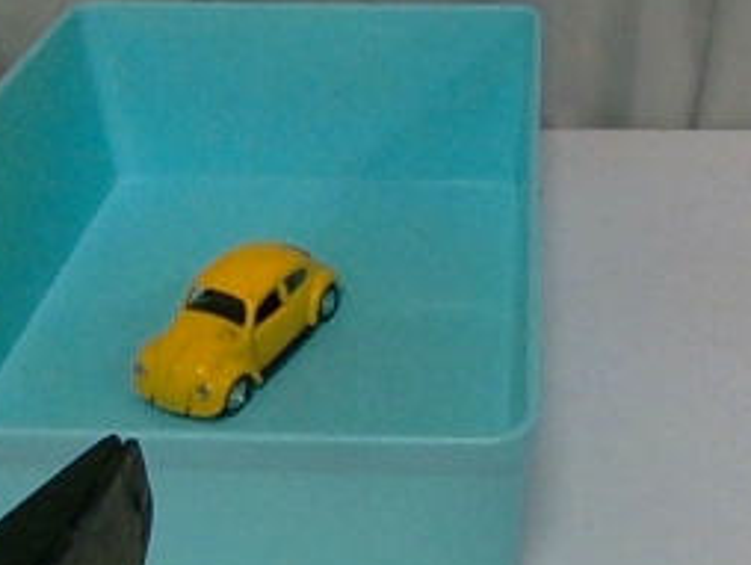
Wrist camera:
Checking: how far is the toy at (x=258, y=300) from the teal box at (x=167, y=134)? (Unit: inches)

7.2 inches

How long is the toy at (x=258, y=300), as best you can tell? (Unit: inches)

3.4 inches

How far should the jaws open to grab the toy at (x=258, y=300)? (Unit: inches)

1.8 inches

